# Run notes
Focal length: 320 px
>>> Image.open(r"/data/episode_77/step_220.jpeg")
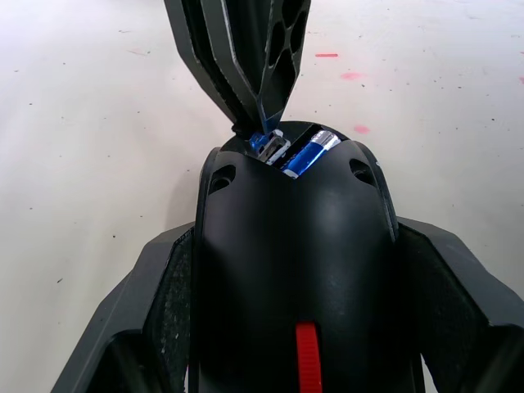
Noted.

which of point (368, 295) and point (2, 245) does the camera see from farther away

Point (2, 245).

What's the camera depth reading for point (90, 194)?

About 0.125 m.

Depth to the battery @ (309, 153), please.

About 0.096 m.

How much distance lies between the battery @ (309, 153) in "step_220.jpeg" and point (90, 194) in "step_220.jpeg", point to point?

About 0.087 m.

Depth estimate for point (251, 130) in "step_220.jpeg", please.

About 0.098 m.

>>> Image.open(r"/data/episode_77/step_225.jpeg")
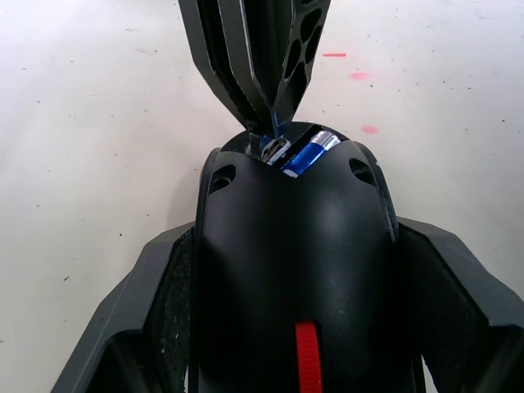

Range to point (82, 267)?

About 0.108 m.

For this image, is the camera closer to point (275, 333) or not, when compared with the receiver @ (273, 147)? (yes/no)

Yes.

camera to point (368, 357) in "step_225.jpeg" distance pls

About 0.072 m.

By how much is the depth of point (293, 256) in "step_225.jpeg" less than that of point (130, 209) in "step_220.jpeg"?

0.041 m.

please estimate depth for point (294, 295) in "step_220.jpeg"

About 0.075 m.

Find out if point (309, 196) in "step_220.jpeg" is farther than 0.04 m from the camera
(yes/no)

Yes.

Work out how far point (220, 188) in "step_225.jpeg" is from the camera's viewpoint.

About 0.096 m.

